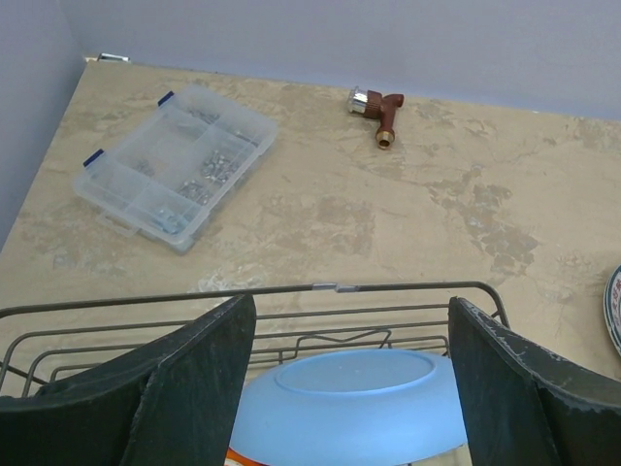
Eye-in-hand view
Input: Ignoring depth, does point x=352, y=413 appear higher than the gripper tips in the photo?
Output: no
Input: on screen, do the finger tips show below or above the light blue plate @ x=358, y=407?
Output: above
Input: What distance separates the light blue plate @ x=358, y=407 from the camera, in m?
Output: 0.245
